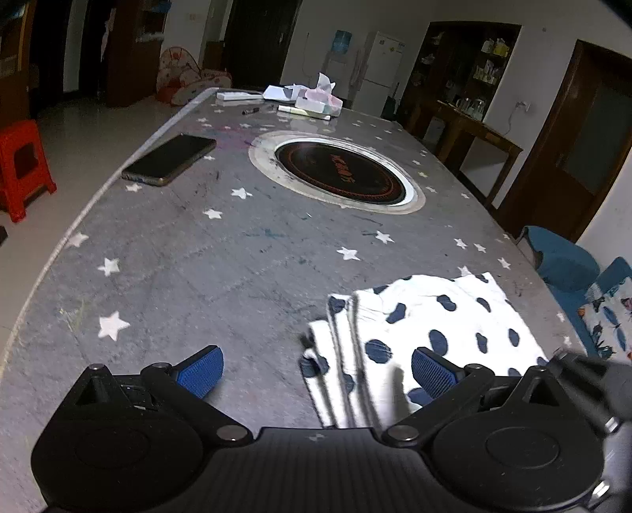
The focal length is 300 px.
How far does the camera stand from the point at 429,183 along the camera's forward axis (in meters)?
0.560

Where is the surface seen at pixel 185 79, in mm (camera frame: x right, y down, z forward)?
(-1626, -2427, 2731)

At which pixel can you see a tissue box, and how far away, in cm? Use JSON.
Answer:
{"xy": [320, 103], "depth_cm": 67.2}

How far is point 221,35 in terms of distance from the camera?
10.375 feet

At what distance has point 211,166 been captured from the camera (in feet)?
1.250

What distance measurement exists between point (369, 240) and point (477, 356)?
18.3 cm

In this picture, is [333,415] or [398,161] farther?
[398,161]

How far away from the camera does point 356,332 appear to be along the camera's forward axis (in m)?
0.182

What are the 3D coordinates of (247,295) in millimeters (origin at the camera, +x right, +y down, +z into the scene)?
(-58, 15, 235)

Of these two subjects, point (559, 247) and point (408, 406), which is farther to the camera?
point (559, 247)

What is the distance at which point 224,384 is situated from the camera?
0.581 ft

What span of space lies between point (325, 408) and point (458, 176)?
335.9cm

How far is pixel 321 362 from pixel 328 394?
0.081 ft

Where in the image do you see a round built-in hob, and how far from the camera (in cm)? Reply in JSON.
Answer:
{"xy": [340, 174], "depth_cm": 47.5}

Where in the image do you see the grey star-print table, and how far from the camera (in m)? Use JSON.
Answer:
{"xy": [198, 257], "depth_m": 0.251}

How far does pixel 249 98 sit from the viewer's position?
0.715 m

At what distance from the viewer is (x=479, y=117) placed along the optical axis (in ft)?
7.533

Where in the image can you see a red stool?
(24, 166)

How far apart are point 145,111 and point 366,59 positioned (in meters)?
3.141

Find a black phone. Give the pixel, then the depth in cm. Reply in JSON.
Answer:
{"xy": [170, 158], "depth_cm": 35.5}

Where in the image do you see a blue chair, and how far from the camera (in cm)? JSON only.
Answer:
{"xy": [565, 261], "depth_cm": 100.6}

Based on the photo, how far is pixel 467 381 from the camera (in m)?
0.085

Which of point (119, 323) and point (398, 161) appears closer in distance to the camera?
point (119, 323)
